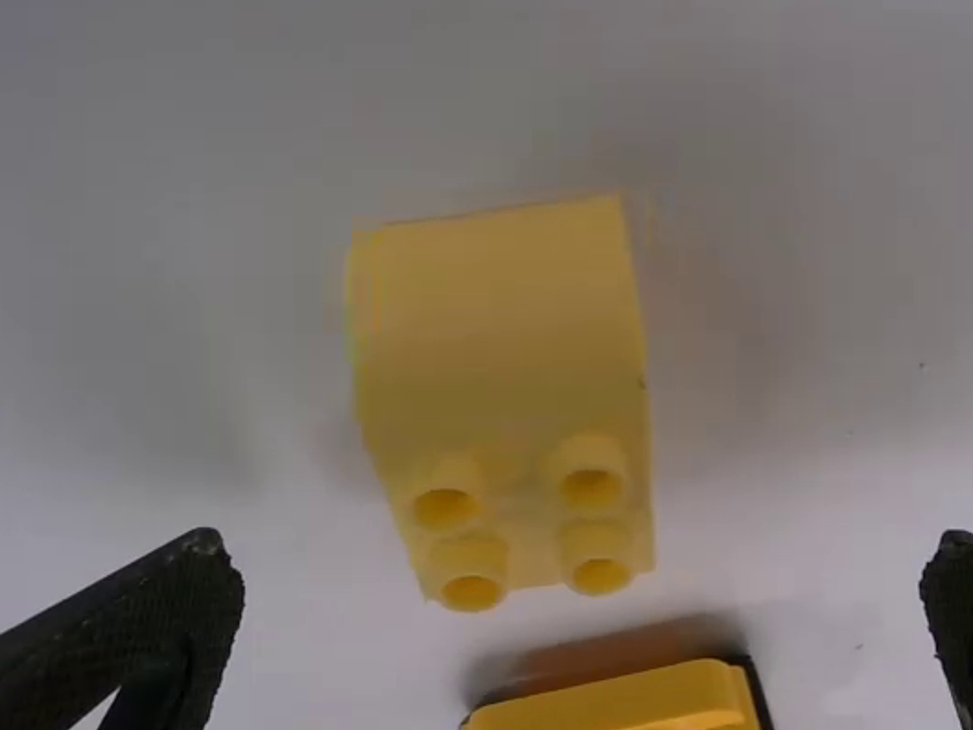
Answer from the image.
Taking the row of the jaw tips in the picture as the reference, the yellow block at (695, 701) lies below it.
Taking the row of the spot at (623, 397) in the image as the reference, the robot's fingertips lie below it.
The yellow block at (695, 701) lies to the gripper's right.
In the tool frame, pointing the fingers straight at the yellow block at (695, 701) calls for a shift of 2.1 centimetres right and 4.3 centimetres down.
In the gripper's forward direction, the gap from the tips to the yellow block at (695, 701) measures 1.2 centimetres.
